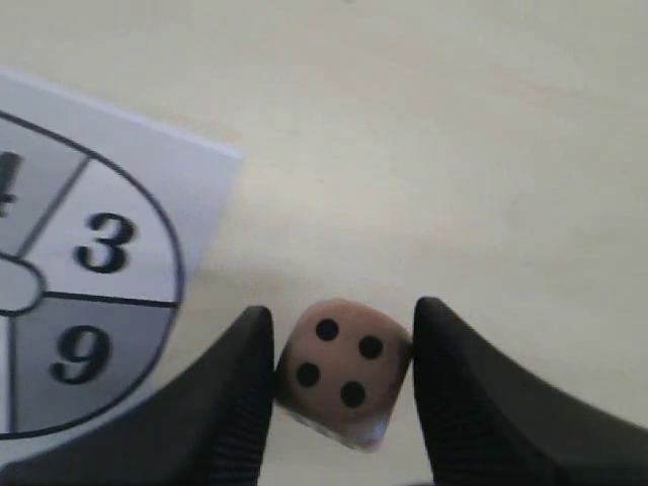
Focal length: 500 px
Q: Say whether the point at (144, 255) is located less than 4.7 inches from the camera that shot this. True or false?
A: false
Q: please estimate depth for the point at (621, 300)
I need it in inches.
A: It's 10.1 inches away.
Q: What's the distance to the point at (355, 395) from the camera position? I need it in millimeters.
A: Somewhere near 114 millimeters.
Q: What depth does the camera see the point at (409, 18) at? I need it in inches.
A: Its depth is about 8.7 inches.
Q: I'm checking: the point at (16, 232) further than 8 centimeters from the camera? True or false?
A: true
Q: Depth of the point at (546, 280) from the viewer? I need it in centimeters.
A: Depth: 24.4 centimeters.
